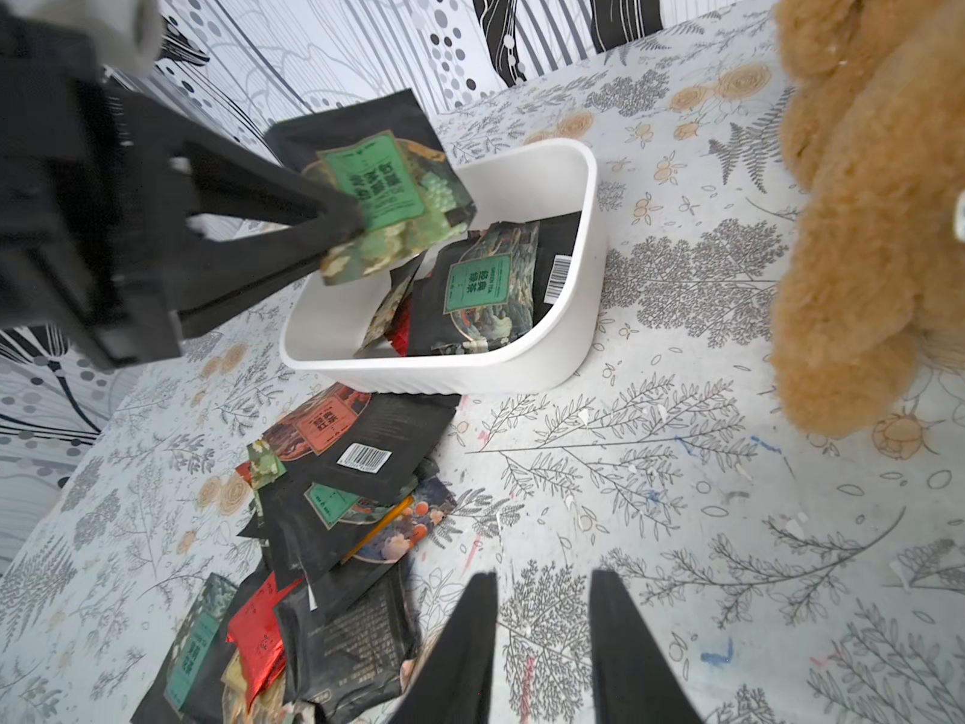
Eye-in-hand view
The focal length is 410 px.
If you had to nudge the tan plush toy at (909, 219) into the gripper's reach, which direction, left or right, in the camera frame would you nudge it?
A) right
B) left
B
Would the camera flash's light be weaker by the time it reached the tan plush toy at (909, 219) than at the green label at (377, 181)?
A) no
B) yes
A
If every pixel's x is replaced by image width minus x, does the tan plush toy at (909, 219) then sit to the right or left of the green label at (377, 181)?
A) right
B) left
B
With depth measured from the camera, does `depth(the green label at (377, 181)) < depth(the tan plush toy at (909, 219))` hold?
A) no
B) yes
A
